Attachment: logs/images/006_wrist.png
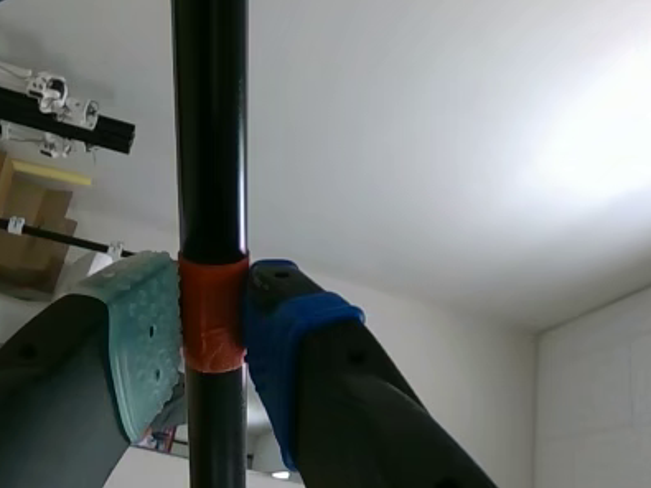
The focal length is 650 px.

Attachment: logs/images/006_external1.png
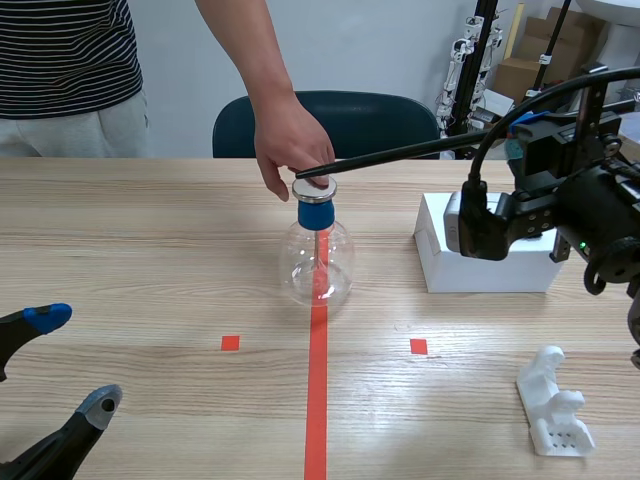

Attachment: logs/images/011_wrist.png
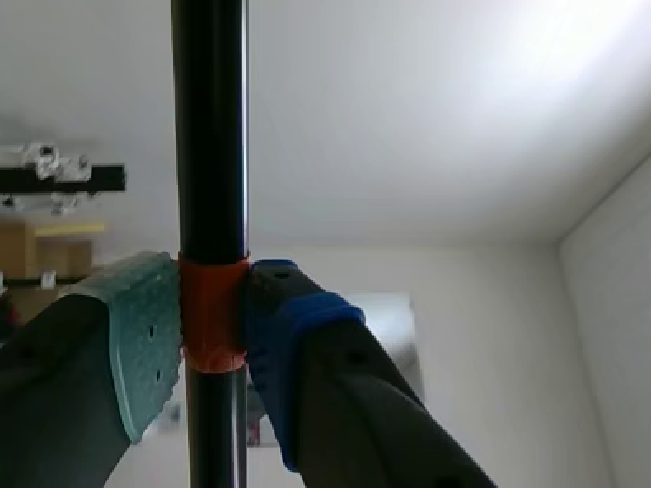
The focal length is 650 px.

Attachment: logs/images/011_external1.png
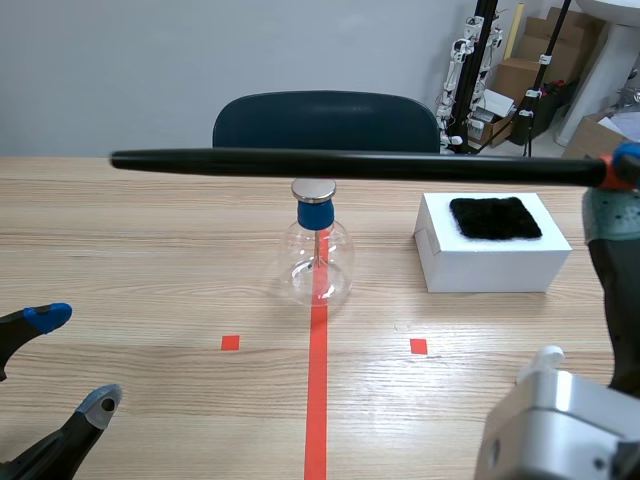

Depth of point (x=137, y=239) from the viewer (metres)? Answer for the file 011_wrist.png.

Depth: 2.53 meters.

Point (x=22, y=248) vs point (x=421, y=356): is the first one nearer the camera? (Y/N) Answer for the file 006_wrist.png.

Y

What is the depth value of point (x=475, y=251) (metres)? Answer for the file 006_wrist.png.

2.30 meters, roughly.

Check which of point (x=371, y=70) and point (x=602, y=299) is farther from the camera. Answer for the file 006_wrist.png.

Point (x=602, y=299) is further away.

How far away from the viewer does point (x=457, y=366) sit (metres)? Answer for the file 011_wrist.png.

Point (x=457, y=366) sits about 2.76 meters away.

